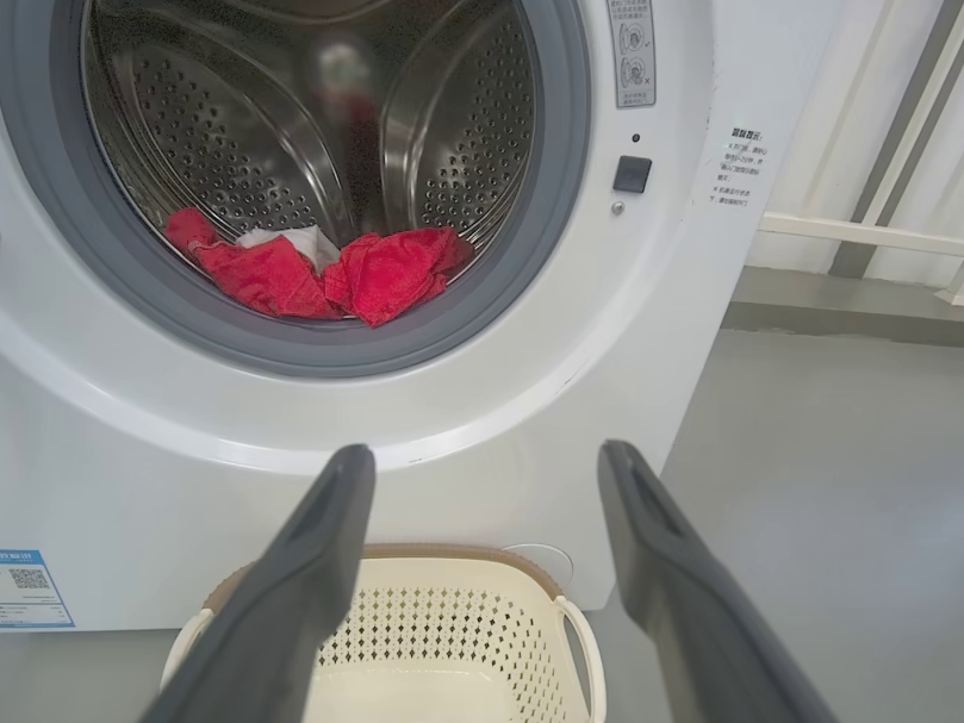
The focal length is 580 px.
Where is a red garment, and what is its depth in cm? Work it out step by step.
Pixel: (385, 278)
Opposite edges: (331, 302), (455, 235)
Span in the image = √((455 − 331)² + (302 − 235)²) = 141 px
Real span ≈ 11.6 cm
Distance from the camera = focal length × real span / span in the image = 580 × 11.6 / 141 = 47.7 cm
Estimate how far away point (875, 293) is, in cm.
154.4
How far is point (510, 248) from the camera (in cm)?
39.8
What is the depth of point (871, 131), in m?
1.338
